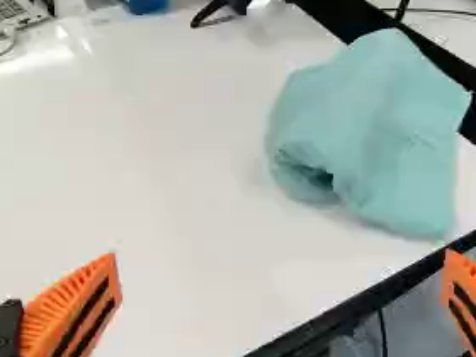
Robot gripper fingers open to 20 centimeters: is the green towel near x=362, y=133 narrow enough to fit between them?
Yes

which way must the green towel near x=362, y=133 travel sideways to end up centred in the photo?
Left

